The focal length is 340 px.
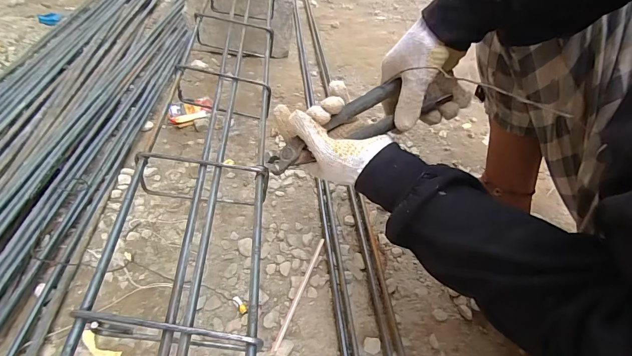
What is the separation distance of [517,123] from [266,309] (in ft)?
1.349

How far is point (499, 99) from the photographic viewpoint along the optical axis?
1.469 feet

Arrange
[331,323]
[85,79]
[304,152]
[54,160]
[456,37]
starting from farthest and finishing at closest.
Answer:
1. [85,79]
2. [54,160]
3. [331,323]
4. [304,152]
5. [456,37]

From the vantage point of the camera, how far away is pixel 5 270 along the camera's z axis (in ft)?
1.338

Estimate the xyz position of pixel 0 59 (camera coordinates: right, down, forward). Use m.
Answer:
(-0.704, -0.264, 0.760)

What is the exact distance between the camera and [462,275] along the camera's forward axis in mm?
290

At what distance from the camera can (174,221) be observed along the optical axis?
512 millimetres

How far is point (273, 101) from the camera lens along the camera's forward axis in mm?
790

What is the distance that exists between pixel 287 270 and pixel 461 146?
49.7 centimetres

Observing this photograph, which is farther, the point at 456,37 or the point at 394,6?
the point at 394,6

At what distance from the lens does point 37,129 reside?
59.6 centimetres

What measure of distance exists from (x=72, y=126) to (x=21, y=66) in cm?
30.5

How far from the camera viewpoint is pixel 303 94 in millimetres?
829

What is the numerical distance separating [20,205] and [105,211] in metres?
0.103

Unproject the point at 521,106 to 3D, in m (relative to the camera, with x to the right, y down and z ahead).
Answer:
(0.265, -0.092, 0.439)

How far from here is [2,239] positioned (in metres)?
0.432

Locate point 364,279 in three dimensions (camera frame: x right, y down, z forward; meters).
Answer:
(0.069, 0.145, 0.489)

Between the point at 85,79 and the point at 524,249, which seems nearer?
the point at 524,249

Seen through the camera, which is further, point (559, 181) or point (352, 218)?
point (352, 218)

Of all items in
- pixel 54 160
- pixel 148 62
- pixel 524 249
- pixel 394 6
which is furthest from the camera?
pixel 394 6

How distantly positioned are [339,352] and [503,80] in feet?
1.292

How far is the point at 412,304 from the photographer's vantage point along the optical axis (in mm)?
473

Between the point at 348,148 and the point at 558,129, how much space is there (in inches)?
9.73
